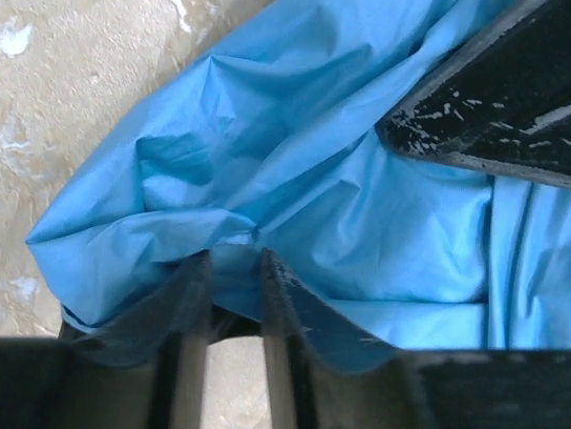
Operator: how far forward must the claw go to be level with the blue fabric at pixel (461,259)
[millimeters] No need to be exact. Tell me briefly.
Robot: 6 millimeters from the fingertips.
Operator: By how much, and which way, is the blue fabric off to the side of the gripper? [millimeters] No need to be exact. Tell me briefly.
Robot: 74 millimeters to the right, approximately.
